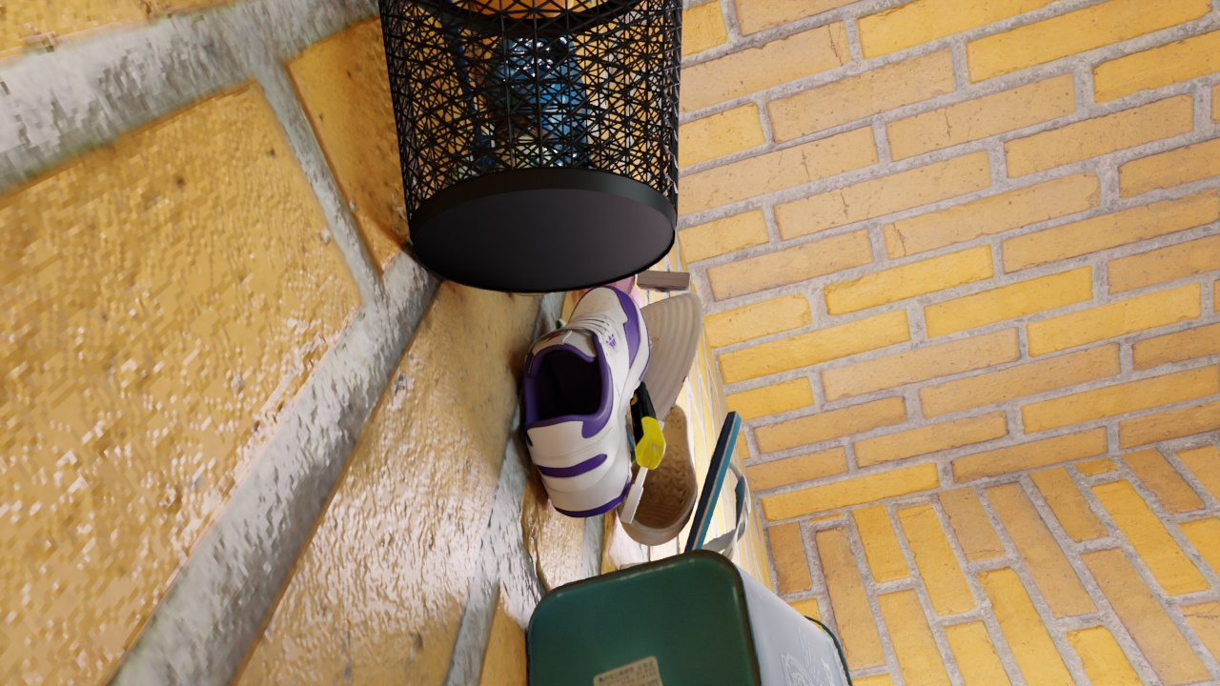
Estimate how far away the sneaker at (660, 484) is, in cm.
100.8
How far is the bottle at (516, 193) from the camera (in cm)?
75.2
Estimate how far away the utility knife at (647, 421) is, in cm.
79.8
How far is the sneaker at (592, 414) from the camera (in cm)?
73.2
